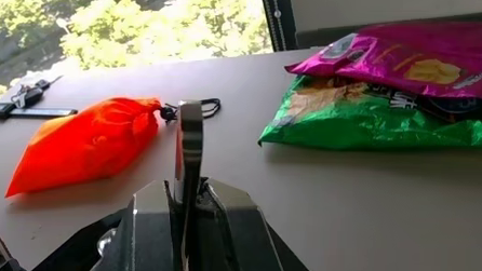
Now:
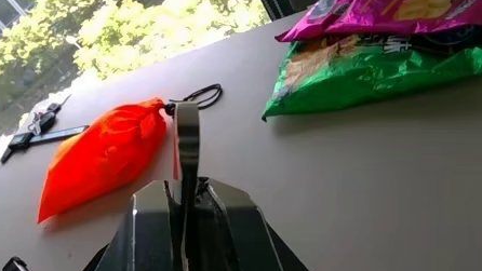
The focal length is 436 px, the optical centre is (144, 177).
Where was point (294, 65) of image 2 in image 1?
[299, 97]
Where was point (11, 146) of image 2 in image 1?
out of view
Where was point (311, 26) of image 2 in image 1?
[323, 64]
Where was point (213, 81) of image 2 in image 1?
[213, 95]
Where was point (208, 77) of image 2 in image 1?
[208, 90]
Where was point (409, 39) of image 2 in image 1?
[415, 99]
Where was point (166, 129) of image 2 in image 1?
[158, 131]
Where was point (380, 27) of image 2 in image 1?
[390, 81]
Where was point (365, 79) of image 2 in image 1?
[367, 127]
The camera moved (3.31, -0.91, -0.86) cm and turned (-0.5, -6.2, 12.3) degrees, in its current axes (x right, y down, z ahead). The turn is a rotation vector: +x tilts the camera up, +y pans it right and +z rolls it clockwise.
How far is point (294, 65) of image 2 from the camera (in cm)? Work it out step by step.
In image 1: (299, 97)
Lens distortion: small
Corrected for the turn = (299, 97) rotated by (0.5, 6.2, -12.3) degrees = (332, 52)
Parallax in x = 332 − 294 = 38 px
Pixels from centre = 332 − 144 = 188 px
Depth = (focal length × move right − pixels from centre × move ahead) / parallax = (436 × 3.31 − 188 × (-0.86)) / 38 = (1443.16 − (-161.68)) / 38 = 1604.84 / 38 = 42.2 cm
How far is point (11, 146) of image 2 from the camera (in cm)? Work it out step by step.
In image 1: out of view, so can't triangulate
Estimated depth ≈ 80.9 cm
